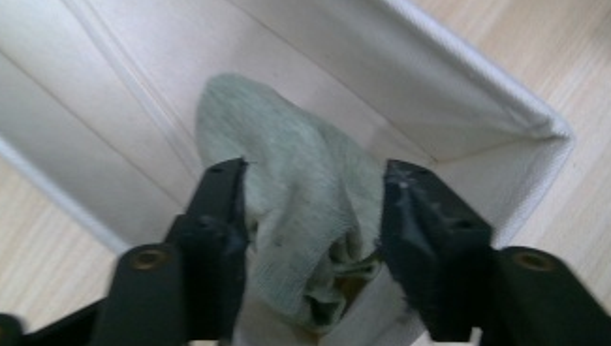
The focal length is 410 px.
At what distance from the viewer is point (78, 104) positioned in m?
0.21

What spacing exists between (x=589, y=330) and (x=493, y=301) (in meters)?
0.02

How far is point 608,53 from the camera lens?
0.22 m

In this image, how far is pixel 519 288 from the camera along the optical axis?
65mm

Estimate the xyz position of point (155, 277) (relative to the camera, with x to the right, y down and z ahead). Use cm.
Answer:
(-2.4, 1.7, 6.4)

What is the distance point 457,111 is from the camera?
13.7 centimetres

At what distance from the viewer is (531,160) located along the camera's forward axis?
0.11m

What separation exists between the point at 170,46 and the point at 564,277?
20.1cm

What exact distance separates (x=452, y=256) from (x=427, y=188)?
2.0 centimetres

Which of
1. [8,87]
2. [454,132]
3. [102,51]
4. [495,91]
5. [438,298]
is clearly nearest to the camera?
[438,298]

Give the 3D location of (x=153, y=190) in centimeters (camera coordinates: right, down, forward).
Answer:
(-7.7, 0.9, 20.2)

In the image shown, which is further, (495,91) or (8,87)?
(8,87)

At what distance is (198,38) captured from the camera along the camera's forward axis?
0.694ft

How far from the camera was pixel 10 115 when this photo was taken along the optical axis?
0.14 metres

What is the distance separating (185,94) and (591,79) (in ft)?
0.69

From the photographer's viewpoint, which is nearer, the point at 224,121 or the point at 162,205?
the point at 224,121

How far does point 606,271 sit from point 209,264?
8.45 inches

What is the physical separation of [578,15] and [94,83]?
0.839 feet

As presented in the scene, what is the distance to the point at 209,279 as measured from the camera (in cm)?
7.5

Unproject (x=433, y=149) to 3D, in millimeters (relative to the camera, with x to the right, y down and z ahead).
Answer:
(58, -11, 191)

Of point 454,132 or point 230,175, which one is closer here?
point 230,175

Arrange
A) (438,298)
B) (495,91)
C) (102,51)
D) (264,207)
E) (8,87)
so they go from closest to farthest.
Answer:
(438,298) < (495,91) < (264,207) < (8,87) < (102,51)

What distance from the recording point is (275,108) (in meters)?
0.14
